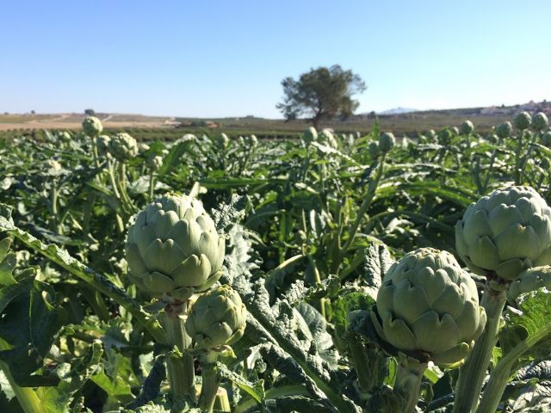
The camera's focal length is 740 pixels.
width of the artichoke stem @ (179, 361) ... 2.3 cm
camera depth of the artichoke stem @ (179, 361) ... 69.7 cm
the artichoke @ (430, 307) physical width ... 9.1 cm
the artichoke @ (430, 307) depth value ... 61.7 cm
